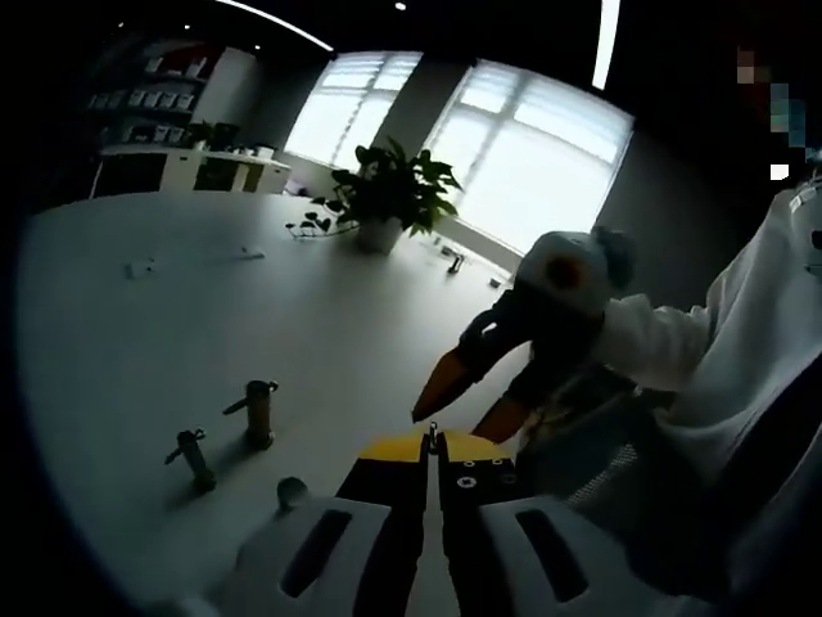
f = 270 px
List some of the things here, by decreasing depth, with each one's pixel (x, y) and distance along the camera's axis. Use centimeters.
1. green potted plant: [391, 194], 73.8 cm
2. small white plastic part: [244, 252], 45.3 cm

